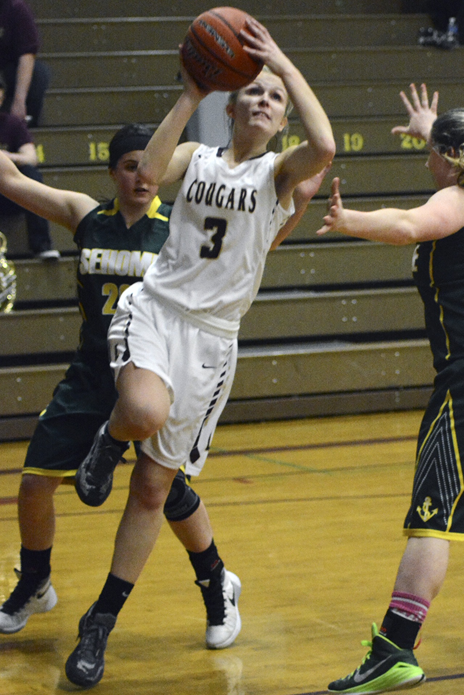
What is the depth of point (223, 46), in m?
4.883
